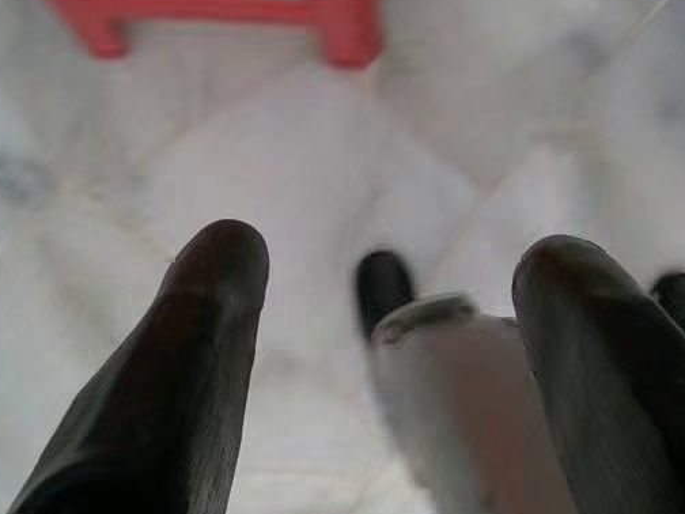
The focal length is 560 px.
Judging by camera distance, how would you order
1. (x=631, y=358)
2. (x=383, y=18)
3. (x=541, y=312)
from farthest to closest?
(x=383, y=18), (x=541, y=312), (x=631, y=358)

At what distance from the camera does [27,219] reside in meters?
0.628

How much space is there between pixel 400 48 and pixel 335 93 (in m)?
0.091

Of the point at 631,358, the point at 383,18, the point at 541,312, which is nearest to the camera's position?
the point at 631,358

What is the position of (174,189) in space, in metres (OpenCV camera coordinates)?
(-0.191, -0.077, 0.626)

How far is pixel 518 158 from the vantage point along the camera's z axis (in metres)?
0.626

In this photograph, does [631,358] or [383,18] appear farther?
[383,18]

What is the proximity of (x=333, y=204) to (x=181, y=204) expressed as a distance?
0.174 m

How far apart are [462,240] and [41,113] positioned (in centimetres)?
50.3

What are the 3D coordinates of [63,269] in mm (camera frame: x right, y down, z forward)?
(-320, 14, 631)

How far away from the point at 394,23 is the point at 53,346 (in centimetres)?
54.0

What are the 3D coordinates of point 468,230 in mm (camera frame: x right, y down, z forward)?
(145, -31, 629)

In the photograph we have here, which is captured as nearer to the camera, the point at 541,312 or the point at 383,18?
the point at 541,312

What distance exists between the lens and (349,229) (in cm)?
62.8

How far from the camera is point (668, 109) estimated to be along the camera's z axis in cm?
62.5

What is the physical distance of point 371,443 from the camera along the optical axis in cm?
63.7

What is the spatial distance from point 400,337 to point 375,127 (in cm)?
39.5

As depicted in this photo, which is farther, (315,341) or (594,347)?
(315,341)

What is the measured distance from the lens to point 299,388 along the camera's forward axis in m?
0.635

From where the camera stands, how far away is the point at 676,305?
0.626 m

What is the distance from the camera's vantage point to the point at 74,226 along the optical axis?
2.062ft

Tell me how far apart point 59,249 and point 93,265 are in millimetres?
43

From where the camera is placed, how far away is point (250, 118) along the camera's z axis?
0.622 meters
